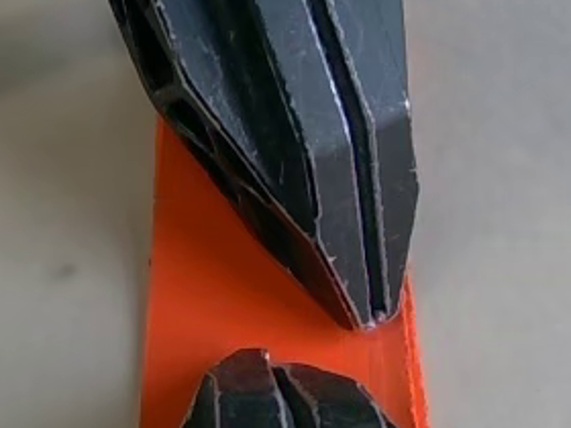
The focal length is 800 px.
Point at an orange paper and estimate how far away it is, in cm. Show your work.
Location: (223, 296)
Edges: (148, 318), (415, 336)
Span in pixels = √((415 - 148)² + (336 - 318)²) = 268 px
Physical span ≈ 3.6 cm
Depth = focal length × physical span / span in pixels = 800 × 3.6 / 268 = 10.7 cm
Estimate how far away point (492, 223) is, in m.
0.12
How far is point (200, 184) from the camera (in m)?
0.12
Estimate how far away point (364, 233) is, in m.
0.10
